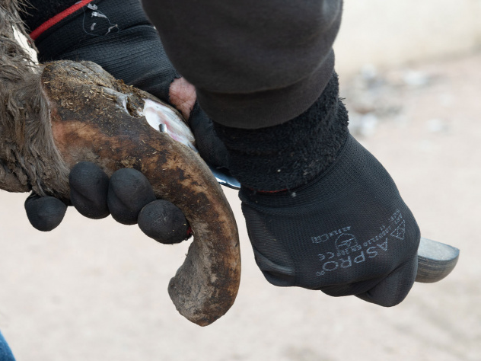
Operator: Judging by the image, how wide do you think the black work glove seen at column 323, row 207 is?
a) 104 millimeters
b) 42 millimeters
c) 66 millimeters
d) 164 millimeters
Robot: a
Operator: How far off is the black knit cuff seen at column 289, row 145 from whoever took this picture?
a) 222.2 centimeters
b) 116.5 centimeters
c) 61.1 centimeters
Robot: c
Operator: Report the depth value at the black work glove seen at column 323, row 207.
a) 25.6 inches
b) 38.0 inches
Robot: a
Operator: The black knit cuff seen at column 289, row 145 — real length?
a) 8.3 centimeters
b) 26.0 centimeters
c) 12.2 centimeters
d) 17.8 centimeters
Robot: a
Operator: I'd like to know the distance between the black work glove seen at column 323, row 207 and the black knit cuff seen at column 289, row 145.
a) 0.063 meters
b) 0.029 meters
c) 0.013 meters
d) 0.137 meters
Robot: a
